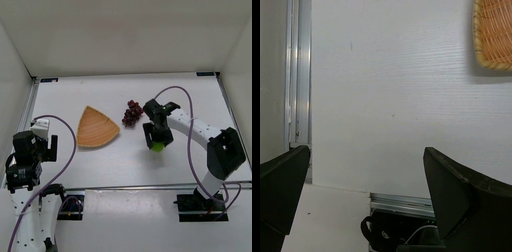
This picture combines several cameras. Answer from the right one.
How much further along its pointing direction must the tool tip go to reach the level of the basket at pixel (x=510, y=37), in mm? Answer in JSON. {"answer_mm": 185}
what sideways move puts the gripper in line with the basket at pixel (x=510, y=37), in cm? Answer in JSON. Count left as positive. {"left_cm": -18.8}
